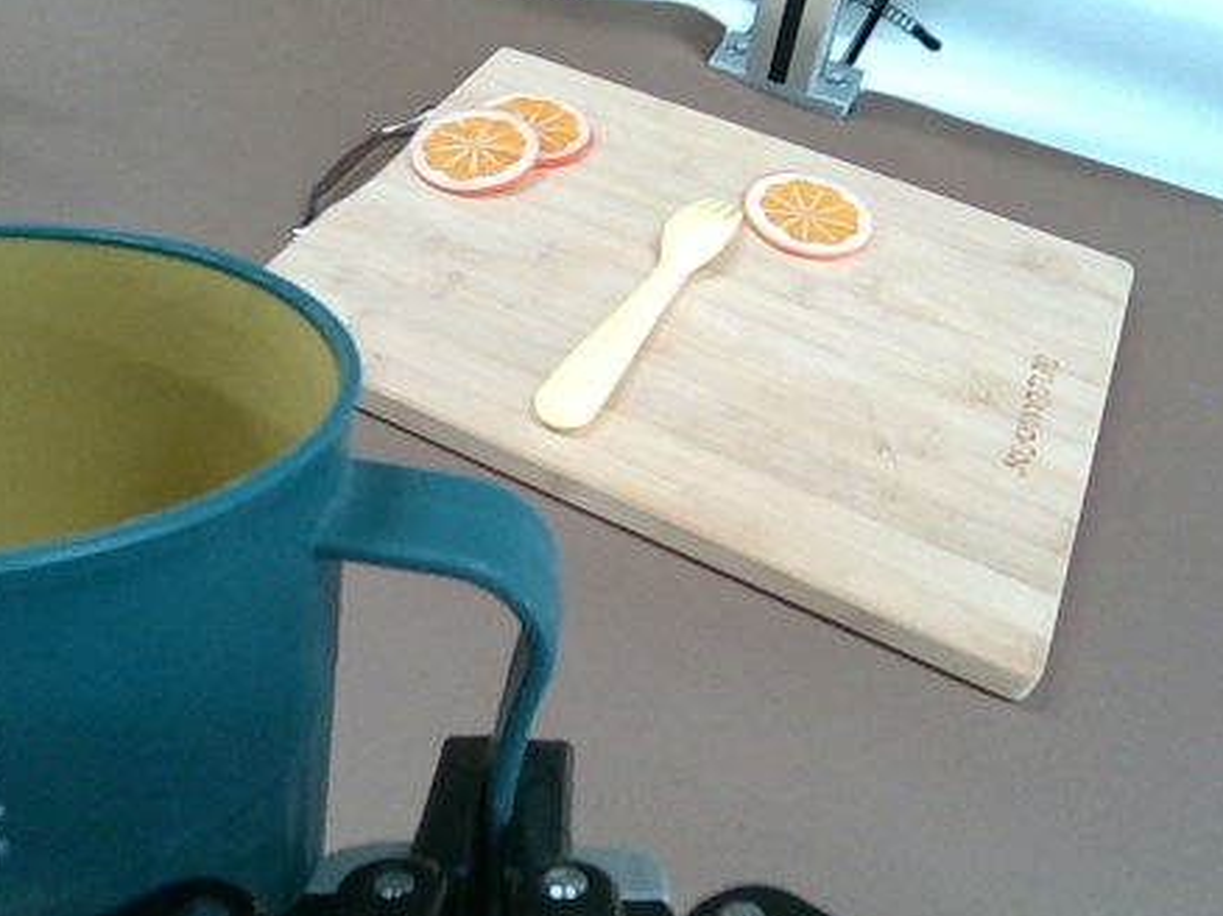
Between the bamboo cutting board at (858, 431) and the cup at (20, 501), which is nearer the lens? cup
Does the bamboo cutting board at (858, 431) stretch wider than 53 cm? nope
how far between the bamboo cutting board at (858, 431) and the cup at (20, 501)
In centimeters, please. 32.2
